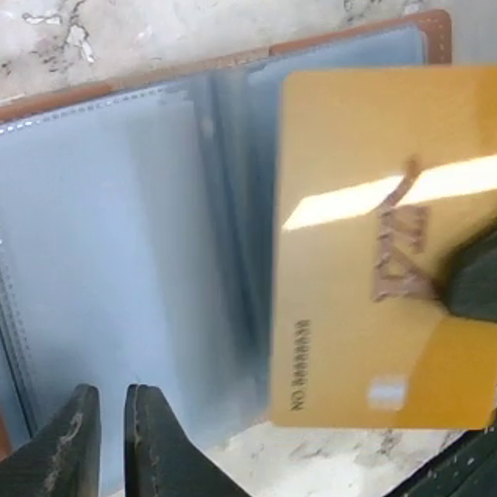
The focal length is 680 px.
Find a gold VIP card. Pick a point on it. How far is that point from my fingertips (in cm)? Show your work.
Where the fingertips would meet: pixel (117, 400), depth ≈ 14.9 cm
Gold VIP card: pixel (413, 157), depth ≈ 13.9 cm
Ahead = object depth − fingertip depth = 13.9 − 14.9 = -1.0 cm
Right of the fingertips ≈ 6.2 cm
Down from the fingertips ≈ -5.1 cm
Total distance = √(ahead² + right² + down²) = √((-1.0)² + 6.2² + (-5.1)²) = 8.1 cm
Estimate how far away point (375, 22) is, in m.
0.188
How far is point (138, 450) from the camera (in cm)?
10.6
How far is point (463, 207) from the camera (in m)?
0.143
